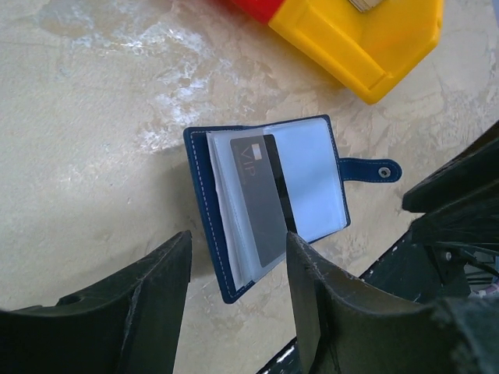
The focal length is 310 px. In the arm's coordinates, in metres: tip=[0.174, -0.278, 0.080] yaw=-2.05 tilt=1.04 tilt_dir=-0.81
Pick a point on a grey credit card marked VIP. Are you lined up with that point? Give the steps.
Grey credit card marked VIP: at (266, 216)
Going straight down, the gripper lands at: (215, 237)
Error right in the picture ≈ 0.043 m
Error up in the picture ≈ 0.012 m
Picture right, in the arm's axes = (cos(yaw), sin(yaw)) = (cos(-2.05), sin(-2.05)) = (-0.461, -0.887)
Picture up, in the arm's axes = (-sin(yaw), cos(yaw)) = (0.887, -0.461)
Move = error right × picture right + error up × picture up = 0.043 × (-0.461, -0.887) + 0.012 × (0.887, -0.461) = (-0.009, -0.044) m
New position = tip + move = (0.174, -0.278) + (-0.009, -0.044) = (0.165, -0.322) m
Distance to move = √((-0.009)² + (-0.044)²) = 0.045 m
Lined up (within 0.02 m)? 0.045 ≥ 0.02, so no
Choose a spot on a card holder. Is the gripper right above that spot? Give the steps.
Card holder: at (304, 173)
Going straight down, the gripper lands at: (215, 237)
Error right in the picture ≈ 0.087 m
Error up in the picture ≈ 0.047 m
Picture right, in the arm's axes = (cos(yaw), sin(yaw)) = (cos(-2.05), sin(-2.05)) = (-0.461, -0.887)
Picture up, in the arm's axes = (-sin(yaw), cos(yaw)) = (0.887, -0.461)
Move = error right × picture right + error up × picture up = 0.087 × (-0.461, -0.887) + 0.047 × (0.887, -0.461) = (0.002, -0.099) m
New position = tip + move = (0.174, -0.278) + (0.002, -0.099) = (0.176, -0.377) m
Distance to move = √(0.002² + (-0.099)²) = 0.099 m
Lined up (within 0.02 m)? 0.099 ≥ 0.02, so no
